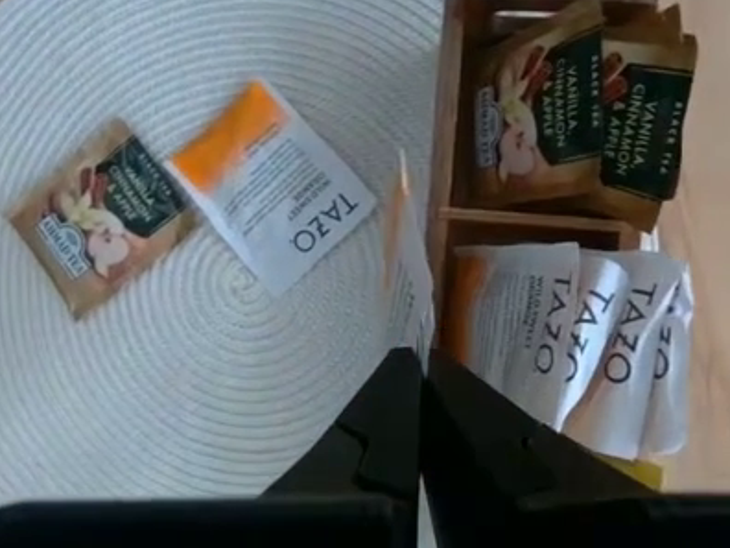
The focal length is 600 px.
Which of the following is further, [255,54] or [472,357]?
[255,54]

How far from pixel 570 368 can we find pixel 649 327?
0.028 meters

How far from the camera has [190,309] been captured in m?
0.283

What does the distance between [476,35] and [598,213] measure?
8.5cm

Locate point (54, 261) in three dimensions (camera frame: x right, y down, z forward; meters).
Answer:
(-0.150, -0.006, 0.285)

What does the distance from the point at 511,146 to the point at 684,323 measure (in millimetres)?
90

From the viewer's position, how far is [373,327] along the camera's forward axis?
274 millimetres

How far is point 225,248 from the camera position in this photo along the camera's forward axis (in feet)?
0.920

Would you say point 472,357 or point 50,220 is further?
point 50,220

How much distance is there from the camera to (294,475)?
0.062m

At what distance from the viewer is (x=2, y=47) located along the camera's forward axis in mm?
289

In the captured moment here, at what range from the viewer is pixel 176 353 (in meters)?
0.282

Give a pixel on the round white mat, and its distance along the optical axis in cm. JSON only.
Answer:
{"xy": [47, 397], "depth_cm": 28.8}

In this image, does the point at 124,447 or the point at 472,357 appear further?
the point at 124,447

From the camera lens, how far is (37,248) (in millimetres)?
286

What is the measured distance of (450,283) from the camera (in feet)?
0.777

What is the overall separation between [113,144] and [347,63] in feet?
0.387

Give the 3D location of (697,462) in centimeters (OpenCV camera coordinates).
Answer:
(14.9, 8.4, 26.5)
